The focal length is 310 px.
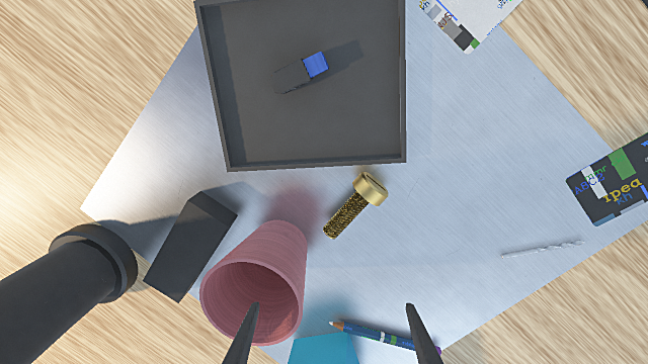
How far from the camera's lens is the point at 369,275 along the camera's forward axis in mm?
310

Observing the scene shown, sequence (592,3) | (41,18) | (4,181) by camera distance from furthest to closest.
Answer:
(4,181) → (41,18) → (592,3)

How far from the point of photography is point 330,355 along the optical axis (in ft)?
1.025

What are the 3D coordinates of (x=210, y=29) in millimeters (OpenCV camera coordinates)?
(-92, -122, 250)

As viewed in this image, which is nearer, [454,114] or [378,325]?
[454,114]

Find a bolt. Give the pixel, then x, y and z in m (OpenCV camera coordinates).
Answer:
[356,203], at (0.028, 0.018, 0.264)

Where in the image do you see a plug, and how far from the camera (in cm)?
(298, 73), 23.8 cm

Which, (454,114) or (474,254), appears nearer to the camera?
(454,114)

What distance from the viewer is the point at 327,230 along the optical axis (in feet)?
0.909

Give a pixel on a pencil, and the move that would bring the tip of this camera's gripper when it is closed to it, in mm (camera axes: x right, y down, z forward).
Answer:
[378, 336], offset (52, 104, 183)

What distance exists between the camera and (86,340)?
39.4 cm

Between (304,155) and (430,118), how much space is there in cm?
11.0

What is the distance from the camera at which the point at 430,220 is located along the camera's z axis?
0.283 meters

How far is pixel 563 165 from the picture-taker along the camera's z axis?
25.3 centimetres

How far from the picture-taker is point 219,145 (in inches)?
11.22

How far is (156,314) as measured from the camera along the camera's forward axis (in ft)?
1.195

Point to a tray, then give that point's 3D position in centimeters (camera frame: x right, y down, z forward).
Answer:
(321, 109), at (-0.2, -6.0, 26.0)

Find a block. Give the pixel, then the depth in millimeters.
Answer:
[189, 246], 296 millimeters

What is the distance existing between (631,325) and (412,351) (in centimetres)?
20.3

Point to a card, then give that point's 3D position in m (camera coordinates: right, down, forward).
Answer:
(613, 182), at (0.234, 0.000, 0.252)

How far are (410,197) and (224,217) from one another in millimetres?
172

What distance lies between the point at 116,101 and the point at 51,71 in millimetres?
65

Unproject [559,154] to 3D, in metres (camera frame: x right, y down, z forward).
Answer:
(0.189, -0.022, 0.251)
